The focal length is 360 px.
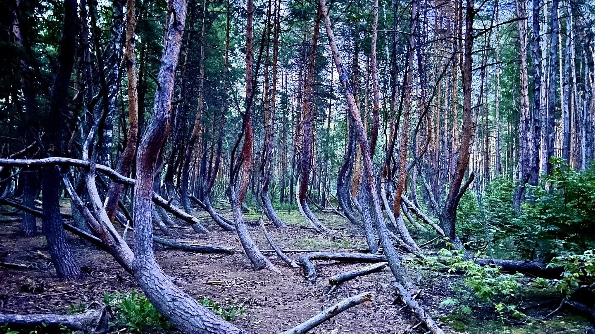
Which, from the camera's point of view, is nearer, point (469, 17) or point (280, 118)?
point (469, 17)

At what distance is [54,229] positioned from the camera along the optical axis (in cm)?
630

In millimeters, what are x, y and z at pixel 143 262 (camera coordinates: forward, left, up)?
(4398, 1893, -1175)

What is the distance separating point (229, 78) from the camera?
18438mm

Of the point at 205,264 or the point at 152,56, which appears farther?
the point at 152,56

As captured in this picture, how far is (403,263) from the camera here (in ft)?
25.9

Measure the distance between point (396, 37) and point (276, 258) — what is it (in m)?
7.28

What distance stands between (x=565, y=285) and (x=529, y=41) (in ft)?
71.1

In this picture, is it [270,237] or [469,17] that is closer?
[469,17]

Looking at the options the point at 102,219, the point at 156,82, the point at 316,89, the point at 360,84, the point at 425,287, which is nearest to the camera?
the point at 156,82

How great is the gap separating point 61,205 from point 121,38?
13.8m

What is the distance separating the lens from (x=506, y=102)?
2802 centimetres

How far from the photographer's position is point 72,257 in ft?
21.4

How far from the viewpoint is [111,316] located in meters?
4.45

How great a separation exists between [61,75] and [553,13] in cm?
1634

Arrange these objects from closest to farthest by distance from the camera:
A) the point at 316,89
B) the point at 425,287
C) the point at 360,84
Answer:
the point at 425,287 < the point at 360,84 < the point at 316,89

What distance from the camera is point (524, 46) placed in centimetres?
1481

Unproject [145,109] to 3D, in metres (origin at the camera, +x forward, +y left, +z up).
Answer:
(20.83, 8.89, 3.39)

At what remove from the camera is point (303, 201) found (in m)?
16.1

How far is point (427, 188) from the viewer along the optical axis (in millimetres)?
12055

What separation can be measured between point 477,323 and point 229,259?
5.92 m

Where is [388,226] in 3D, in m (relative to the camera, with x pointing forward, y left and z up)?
(14.25, -3.62, -2.39)

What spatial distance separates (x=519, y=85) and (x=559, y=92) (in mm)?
10303
